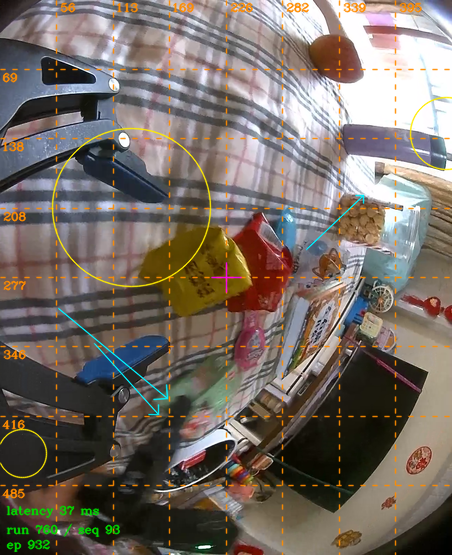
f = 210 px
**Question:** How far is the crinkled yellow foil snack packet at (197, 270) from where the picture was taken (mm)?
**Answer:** 121 millimeters

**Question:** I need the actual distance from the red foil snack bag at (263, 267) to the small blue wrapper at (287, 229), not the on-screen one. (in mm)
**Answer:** 71 millimeters

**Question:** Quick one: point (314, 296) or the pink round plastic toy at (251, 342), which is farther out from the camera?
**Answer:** point (314, 296)

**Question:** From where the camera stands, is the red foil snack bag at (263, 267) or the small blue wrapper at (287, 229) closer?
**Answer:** the red foil snack bag

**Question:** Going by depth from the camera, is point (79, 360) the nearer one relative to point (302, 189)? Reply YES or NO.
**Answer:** YES

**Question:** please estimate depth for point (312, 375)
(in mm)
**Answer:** 1309 millimeters

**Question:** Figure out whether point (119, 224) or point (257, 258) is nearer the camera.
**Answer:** point (119, 224)

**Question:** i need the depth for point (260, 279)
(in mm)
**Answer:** 166 millimeters

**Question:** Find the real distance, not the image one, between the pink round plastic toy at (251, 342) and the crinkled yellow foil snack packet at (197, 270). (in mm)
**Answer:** 147 millimeters

